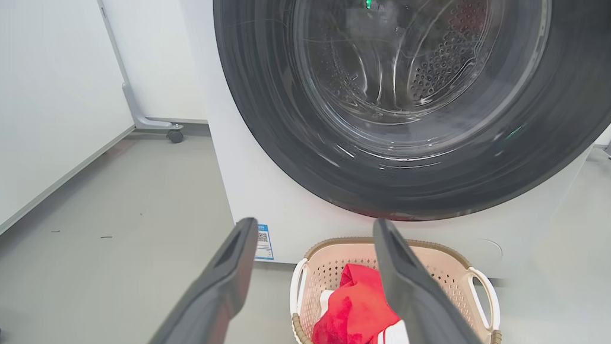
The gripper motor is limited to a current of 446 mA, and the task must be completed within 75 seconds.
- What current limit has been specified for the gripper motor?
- The gripper motor is limited to 446 mA.
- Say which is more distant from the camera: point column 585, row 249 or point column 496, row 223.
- Point column 585, row 249.
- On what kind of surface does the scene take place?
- A plain grey floor
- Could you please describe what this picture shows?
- The picture shows a gripper in front of a white front-loading washing machine, with a basket holding red and white fabric beneath the machine's round door.
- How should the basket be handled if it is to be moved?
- It should be lifted evenly by its two side handles so that the contents do not spill.
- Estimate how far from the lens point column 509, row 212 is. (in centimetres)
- Approx. 44.5 cm.
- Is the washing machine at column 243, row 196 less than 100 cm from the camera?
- Yes.
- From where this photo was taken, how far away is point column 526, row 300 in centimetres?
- Approx. 51.6 cm.
